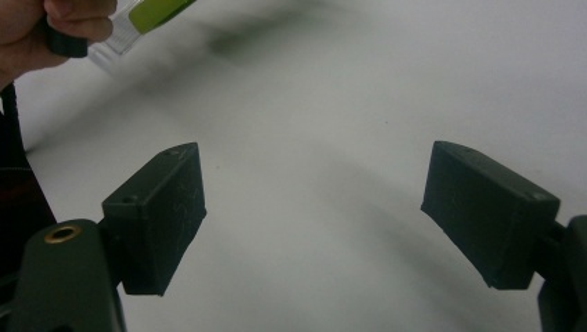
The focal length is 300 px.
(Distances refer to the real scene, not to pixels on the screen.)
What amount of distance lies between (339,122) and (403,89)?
41mm

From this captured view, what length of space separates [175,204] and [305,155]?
0.344 feet

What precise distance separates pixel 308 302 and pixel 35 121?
40.9cm

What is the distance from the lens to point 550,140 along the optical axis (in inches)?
5.13

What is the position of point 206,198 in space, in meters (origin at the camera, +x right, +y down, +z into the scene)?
(-0.054, 0.020, 0.190)

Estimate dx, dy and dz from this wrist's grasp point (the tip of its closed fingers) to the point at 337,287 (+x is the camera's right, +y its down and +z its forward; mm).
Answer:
(11, 46, 23)

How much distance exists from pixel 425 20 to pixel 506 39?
0.162ft

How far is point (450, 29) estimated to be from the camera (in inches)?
7.10

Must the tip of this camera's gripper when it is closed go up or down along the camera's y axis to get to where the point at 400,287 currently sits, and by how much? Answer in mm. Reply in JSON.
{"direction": "down", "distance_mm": 42}

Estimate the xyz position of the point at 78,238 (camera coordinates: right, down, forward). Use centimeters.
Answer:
(-4.7, 1.6, 6.5)

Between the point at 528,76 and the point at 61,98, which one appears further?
the point at 61,98

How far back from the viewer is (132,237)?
69 mm

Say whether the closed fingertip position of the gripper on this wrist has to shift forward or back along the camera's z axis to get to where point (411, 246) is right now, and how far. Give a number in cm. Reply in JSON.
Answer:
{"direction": "forward", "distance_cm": 1.9}

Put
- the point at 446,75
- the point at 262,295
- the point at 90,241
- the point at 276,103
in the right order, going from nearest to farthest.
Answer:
1. the point at 90,241
2. the point at 262,295
3. the point at 446,75
4. the point at 276,103

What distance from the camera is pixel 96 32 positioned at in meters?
0.223

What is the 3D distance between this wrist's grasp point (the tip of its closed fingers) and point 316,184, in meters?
0.053

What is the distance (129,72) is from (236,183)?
0.736ft

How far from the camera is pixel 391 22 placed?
203 mm

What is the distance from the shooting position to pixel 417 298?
12.1 cm

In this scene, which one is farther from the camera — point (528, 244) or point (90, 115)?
point (90, 115)

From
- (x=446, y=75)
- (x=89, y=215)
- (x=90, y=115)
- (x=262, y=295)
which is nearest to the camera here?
(x=262, y=295)

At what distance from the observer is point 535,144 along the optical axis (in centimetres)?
13.2

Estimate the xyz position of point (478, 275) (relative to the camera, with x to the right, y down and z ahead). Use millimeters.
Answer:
(73, 43, 117)

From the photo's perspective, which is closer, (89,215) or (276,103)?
(276,103)

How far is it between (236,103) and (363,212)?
130 mm

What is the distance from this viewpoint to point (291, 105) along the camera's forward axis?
0.660ft

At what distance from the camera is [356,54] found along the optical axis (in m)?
0.202
